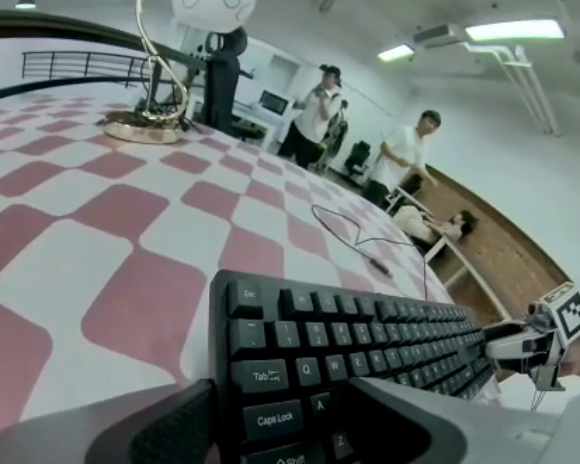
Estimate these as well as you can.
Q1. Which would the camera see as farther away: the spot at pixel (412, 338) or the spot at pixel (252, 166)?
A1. The spot at pixel (252, 166).

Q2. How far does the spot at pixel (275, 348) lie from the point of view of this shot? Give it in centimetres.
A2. 10.2 centimeters.

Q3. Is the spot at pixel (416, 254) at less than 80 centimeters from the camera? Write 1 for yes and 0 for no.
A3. 1

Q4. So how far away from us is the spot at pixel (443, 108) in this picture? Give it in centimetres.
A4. 397.5 centimeters.

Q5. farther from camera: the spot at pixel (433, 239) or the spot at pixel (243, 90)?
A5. The spot at pixel (433, 239).

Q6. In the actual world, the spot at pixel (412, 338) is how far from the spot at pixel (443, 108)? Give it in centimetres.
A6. 576.3 centimeters.

